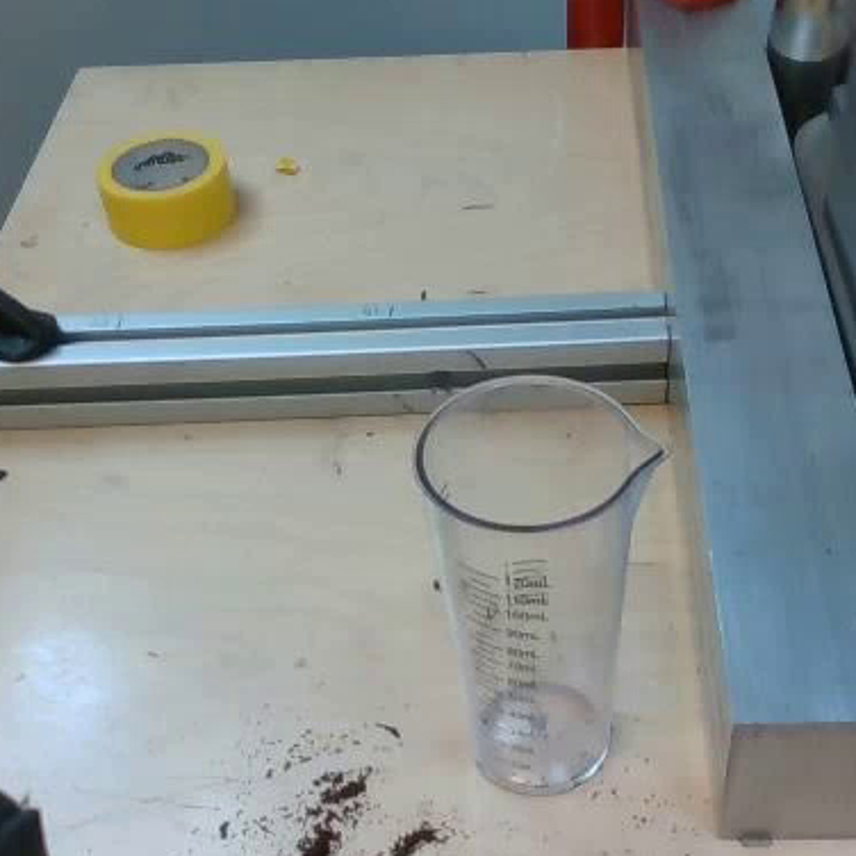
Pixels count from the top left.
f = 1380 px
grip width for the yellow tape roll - 2.2in
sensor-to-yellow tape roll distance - 23.1in
